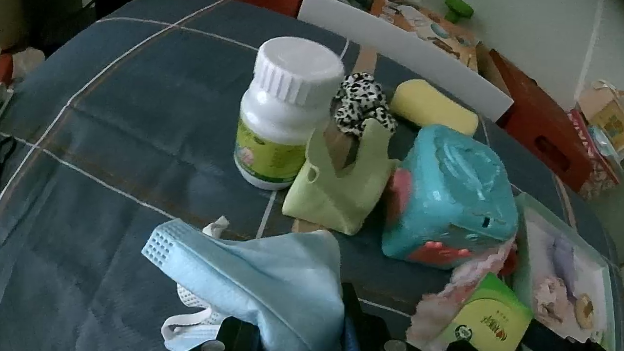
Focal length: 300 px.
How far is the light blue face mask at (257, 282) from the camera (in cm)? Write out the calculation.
Physical size: about 4.5 cm
Endpoints: (223, 316), (310, 232)
Size in the image = sqrt((310 - 223)^2 + (316 - 232)^2) = 121 px
Depth = focal length * physical size / size in the image = 300 * 4.5 / 121 = 11.2 cm
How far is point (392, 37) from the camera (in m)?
0.397
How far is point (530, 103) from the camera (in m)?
0.440
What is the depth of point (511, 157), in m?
0.370
